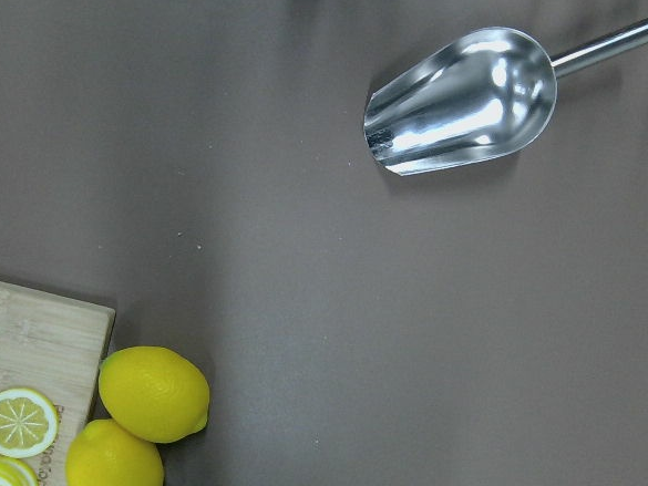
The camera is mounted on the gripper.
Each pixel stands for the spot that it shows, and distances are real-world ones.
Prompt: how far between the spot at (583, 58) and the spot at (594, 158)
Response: Somewhere around 9.7 centimetres.

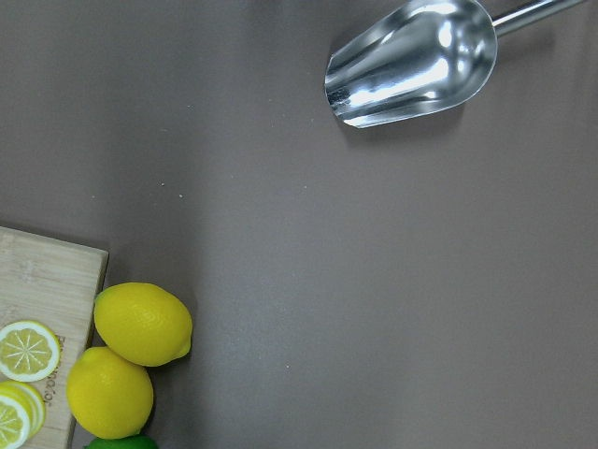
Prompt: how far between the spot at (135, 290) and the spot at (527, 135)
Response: Somewhere around 39.9 centimetres.

